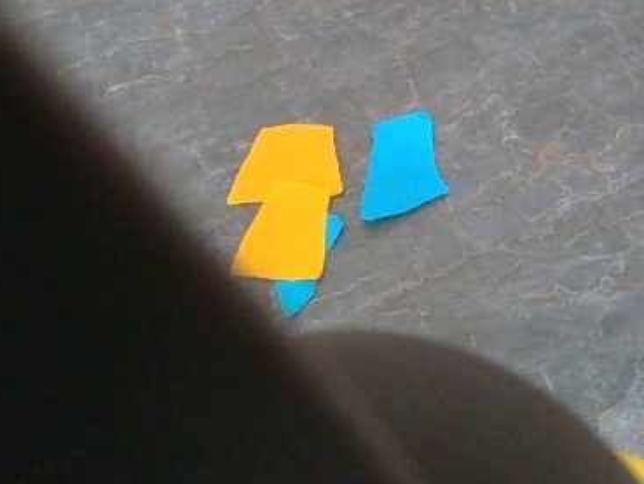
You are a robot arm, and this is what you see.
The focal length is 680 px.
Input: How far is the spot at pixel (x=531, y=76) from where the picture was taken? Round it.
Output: about 40 cm
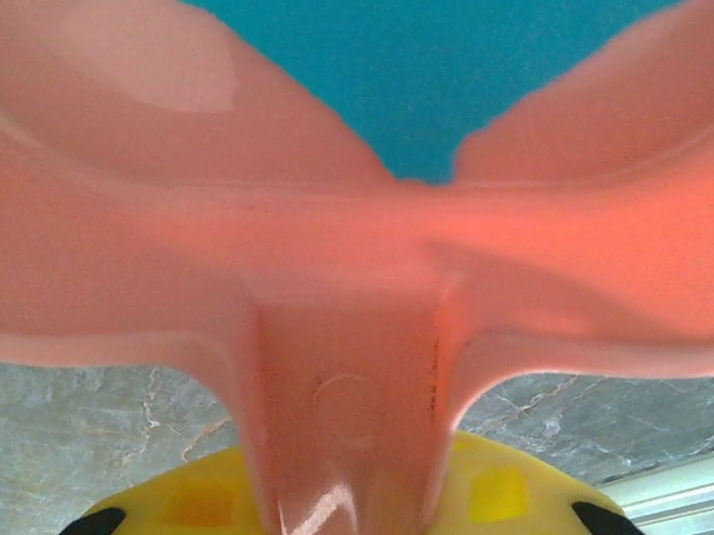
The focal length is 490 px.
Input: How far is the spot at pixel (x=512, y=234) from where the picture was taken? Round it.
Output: about 7 cm
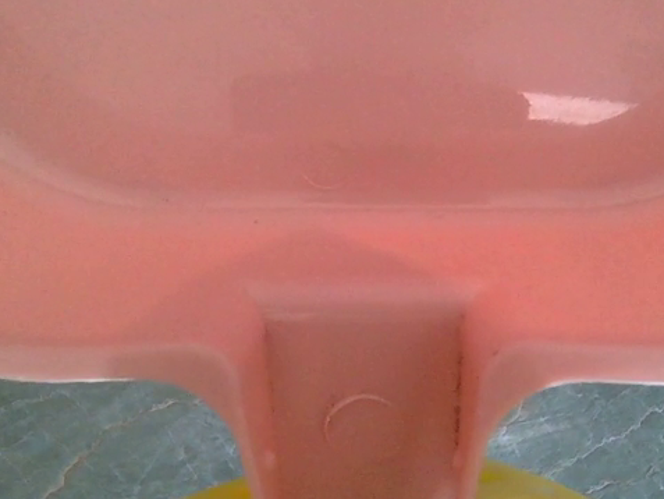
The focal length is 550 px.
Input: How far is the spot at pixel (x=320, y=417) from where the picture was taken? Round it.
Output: about 6 cm
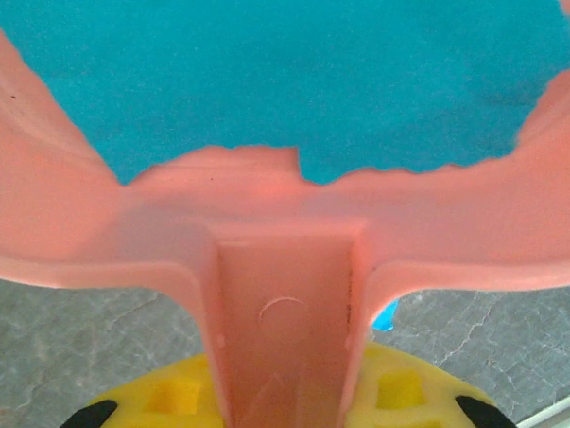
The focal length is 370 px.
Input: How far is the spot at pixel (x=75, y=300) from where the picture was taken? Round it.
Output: about 32 cm
